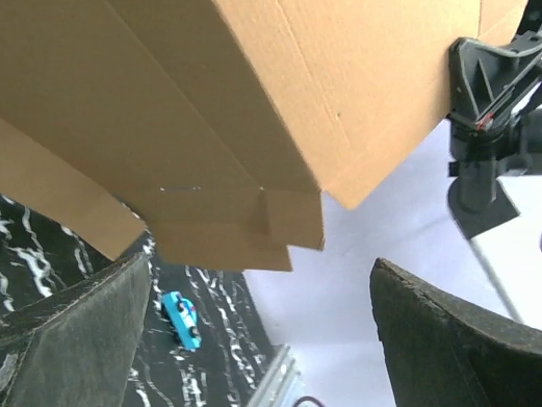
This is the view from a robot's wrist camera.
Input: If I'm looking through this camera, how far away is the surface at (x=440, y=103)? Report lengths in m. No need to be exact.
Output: 0.37 m
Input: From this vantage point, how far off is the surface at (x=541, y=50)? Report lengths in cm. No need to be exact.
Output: 37 cm
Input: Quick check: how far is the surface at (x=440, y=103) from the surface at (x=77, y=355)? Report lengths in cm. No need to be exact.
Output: 36 cm
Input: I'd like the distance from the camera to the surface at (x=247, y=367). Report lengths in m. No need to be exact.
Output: 0.66 m
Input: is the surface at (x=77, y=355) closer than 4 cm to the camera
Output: no
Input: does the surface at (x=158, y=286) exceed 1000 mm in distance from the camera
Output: no
